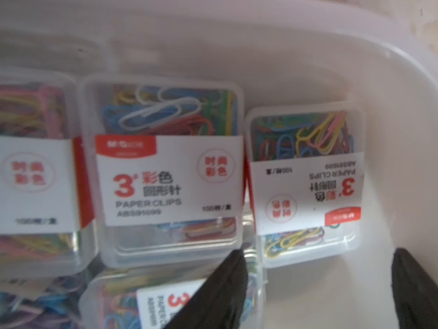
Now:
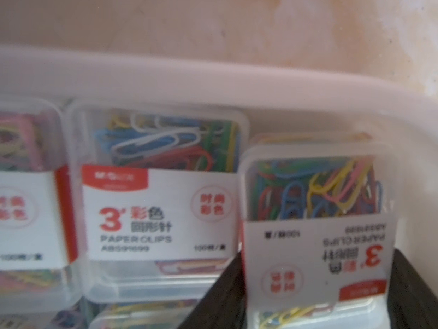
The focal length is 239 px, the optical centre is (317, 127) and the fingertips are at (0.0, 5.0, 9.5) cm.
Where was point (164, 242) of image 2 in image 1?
[174, 204]
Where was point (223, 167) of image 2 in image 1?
[223, 132]
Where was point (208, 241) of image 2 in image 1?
[214, 201]
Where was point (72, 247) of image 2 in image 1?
[85, 212]
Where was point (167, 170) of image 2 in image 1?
[173, 136]
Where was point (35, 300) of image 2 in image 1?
[45, 266]
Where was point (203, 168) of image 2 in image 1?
[205, 134]
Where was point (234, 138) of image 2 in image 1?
[230, 107]
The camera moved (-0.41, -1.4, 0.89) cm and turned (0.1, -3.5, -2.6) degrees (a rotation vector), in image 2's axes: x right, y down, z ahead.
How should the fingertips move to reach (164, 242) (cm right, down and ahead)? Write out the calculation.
In image 1: (174, 204)
Lens distortion: small
With the camera's turn undone = (174, 204) rotated by (-0.1, 3.5, 2.6) degrees = (190, 196)
Disparity in y = 196 - 242 = -46 px
Pixels from centre = 196 - 127 = 69 px
Depth = (focal length * move down - pixels from centre * move ahead) / disparity = (239 * (-1.4) - 69 * 0.89) / (-46) = (-334.6 - 61.41) / (-46) = -396.01 / (-46) = 8.6 cm
Right of the camera ≈ -5.5 cm
Down from the camera ≈ 3.9 cm
Offset = (right, down, depth) - fingertips = (-5.5, 3.9, 8.6) - (0.0, 5.0, 9.5) = (-5.5, -1.1, -0.9) cm
If I closed now, would that point be between the fingertips? no
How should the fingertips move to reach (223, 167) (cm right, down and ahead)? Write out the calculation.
In image 1: (223, 132)
Lens distortion: small
With the camera's turn undone = (223, 132) rotated by (-0.1, 3.5, 2.6) degrees = (239, 128)
Disparity in y = 128 - 167 = -39 px
Pixels from centre = 128 - 127 = 1 px
Depth = (focal length * move down - pixels from centre * move ahead) / disparity = (239 * (-1.4) - 1 * 0.89) / (-39) = (-334.6 - 0.89) / (-39) = -335.49 / (-39) = 8.6 cm
Right of the camera = (x - centre x) * depth / focal length = (223 - 317) * 8.6 / 239 = -3.4 cm
Down from the camera = (y - centre y) * depth / focal length = (167 - 127) * 8.6 / 239 = 1.4 cm
Offset = (right, down, depth) - fingertips = (-3.4, 1.4, 8.6) - (0.0, 5.0, 9.5) = (-3.4, -3.6, -0.9) cm
If I closed now, would that point be between the fingertips? no
